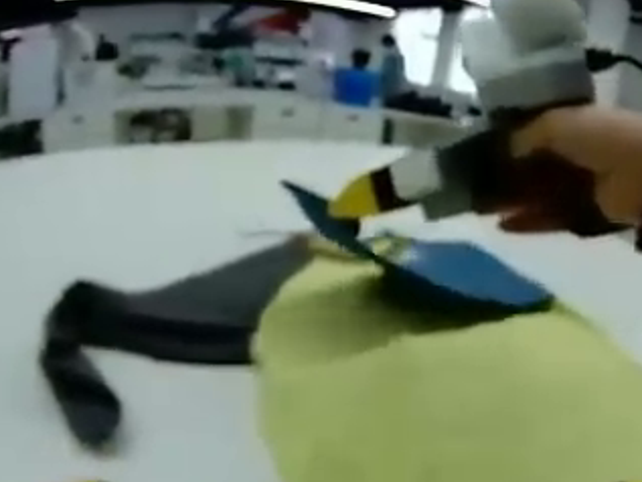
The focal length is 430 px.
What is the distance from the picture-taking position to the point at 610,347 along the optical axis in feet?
1.130

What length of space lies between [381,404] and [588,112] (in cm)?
21.2

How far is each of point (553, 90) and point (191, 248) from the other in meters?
0.386

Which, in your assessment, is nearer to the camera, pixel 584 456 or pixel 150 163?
pixel 584 456

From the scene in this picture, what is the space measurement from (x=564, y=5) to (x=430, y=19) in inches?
255.72

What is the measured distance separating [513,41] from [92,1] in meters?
6.898

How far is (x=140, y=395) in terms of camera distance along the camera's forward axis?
250 millimetres

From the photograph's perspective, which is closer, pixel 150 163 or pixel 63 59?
pixel 150 163

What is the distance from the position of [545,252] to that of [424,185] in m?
0.454

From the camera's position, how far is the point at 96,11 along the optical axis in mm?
5078

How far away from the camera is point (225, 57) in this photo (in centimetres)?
537.6

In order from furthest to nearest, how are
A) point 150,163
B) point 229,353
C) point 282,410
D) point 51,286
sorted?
1. point 150,163
2. point 51,286
3. point 229,353
4. point 282,410

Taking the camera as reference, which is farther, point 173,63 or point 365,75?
point 173,63

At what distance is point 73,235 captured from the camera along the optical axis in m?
0.474

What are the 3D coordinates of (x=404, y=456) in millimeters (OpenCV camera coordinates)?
(47, 122, 221)

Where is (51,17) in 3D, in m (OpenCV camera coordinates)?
(-3.960, -3.435, 4.780)

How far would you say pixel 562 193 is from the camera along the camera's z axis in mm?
201

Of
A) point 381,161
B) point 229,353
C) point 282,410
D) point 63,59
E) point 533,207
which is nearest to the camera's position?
point 533,207

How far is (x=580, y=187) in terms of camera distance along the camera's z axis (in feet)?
0.634

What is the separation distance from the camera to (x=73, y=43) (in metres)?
3.344

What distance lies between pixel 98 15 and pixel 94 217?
21.152 feet

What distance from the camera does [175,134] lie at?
4.535 m

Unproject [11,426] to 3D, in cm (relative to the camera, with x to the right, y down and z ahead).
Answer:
(-20.2, 10.6, 20.3)
